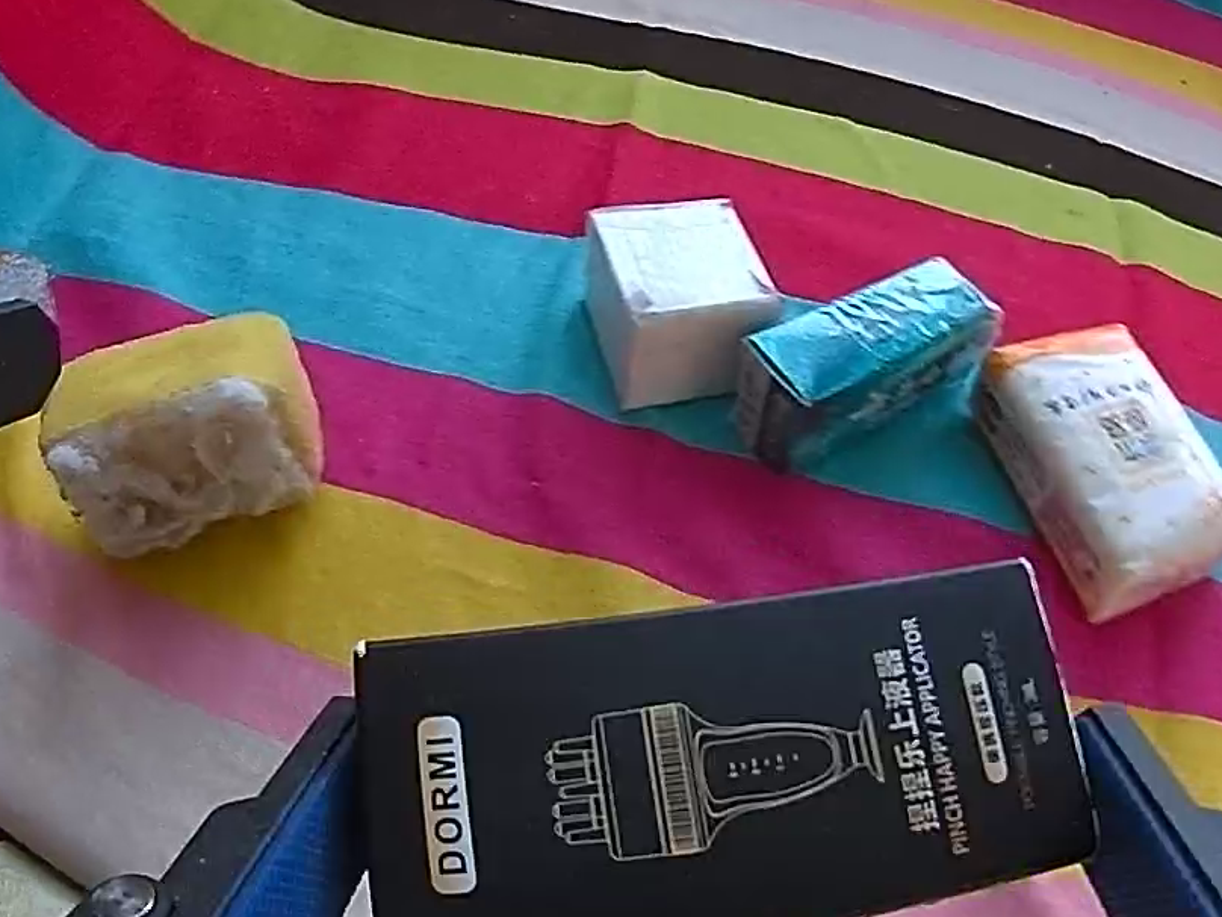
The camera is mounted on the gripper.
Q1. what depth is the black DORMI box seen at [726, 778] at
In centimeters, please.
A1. 9.3 cm

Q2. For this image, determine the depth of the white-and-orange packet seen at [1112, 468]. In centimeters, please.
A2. 21.8 cm

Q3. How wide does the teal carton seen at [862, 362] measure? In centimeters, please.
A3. 3.3 cm

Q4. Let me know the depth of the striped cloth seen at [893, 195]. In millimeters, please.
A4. 322 mm

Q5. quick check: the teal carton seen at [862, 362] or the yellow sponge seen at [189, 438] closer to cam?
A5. the yellow sponge

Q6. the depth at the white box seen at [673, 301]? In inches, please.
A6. 8.9 in

